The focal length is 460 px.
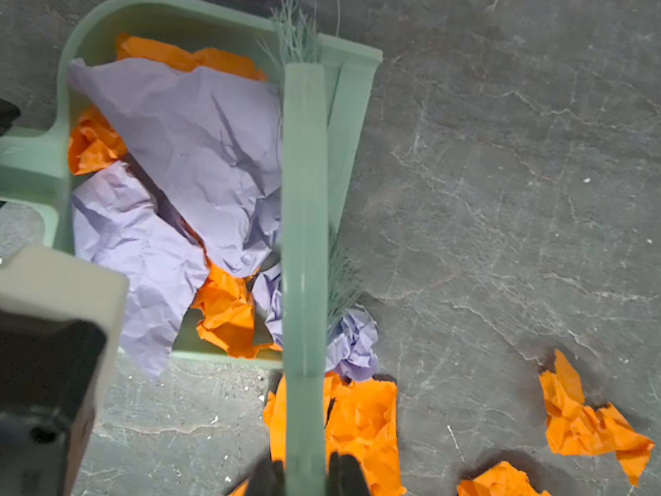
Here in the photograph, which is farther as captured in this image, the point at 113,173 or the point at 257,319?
the point at 257,319

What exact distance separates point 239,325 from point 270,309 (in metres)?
0.016

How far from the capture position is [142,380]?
23.4 cm

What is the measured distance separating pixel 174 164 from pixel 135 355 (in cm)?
9.1

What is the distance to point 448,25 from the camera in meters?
0.204

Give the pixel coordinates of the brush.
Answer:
(305,207)

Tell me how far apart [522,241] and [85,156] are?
20.3 cm

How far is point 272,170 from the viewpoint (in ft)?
0.570

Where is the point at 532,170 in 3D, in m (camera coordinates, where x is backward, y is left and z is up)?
(-0.226, -0.097, 0.035)

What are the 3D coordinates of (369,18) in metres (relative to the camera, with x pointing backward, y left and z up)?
(-0.200, -0.017, 0.095)

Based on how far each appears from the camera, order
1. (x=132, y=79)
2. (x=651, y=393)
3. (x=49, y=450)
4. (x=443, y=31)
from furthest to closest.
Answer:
(x=651, y=393), (x=443, y=31), (x=132, y=79), (x=49, y=450)

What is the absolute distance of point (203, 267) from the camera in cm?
19.7

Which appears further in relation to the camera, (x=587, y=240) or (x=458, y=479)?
(x=458, y=479)

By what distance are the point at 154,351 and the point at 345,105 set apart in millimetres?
134

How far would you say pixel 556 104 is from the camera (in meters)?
0.219

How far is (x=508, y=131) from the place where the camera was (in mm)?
220

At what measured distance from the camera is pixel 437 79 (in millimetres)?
210

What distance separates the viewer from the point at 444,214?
0.228 metres
